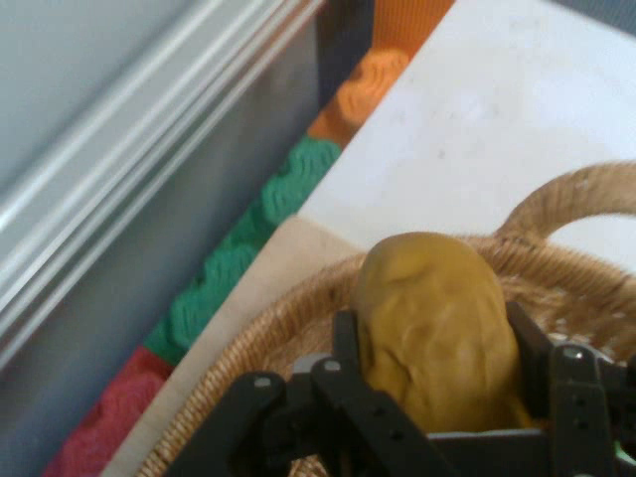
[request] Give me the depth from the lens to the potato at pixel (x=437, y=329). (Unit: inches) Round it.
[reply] About 6 inches from the camera.
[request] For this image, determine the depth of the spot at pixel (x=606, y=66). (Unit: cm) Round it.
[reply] Roughly 44 centimetres.
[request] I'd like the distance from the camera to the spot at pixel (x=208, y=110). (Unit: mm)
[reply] The depth is 515 millimetres.
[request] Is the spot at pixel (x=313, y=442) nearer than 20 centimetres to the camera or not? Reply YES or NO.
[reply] YES
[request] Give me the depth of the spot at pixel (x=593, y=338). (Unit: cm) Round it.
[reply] I'd estimate 29 centimetres.
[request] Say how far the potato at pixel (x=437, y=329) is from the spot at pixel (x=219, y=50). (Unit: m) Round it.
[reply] 0.42 metres
